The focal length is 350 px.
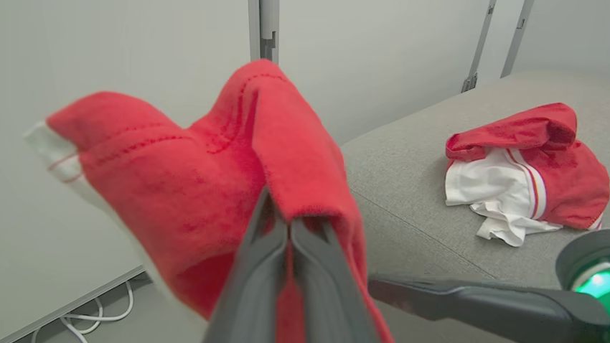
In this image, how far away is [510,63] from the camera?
133.8 centimetres

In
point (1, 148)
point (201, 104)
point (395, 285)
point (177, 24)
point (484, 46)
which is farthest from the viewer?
point (484, 46)

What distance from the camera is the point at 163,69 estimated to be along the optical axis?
23.04 inches

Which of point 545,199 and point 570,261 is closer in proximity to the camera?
point 570,261

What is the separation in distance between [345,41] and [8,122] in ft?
2.295

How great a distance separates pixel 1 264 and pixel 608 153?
1008 millimetres

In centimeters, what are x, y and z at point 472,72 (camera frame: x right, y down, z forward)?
(70.7, -41.9, 146.8)

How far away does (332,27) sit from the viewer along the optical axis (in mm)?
814

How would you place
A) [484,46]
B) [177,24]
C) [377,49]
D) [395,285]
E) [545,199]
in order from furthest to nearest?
1. [484,46]
2. [377,49]
3. [177,24]
4. [545,199]
5. [395,285]

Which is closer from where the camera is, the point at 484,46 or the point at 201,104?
the point at 201,104

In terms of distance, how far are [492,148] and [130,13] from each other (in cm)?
55.4

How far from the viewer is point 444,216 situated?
463 mm

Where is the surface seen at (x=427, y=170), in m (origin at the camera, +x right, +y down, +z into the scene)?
(0.187, -0.002, 0.536)

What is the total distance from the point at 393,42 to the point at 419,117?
0.368 metres

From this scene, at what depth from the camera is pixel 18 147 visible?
481mm

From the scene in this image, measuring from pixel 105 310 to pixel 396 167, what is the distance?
0.656 metres

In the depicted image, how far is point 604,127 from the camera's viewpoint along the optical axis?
0.671m

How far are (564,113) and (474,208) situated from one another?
0.159 metres

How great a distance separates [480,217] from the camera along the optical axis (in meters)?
0.450

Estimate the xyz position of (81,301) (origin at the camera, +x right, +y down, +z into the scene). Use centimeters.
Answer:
(-43.1, 25.1, 65.7)

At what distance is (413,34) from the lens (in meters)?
1.046

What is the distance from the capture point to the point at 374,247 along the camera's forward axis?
0.499 meters

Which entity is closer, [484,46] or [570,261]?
[570,261]
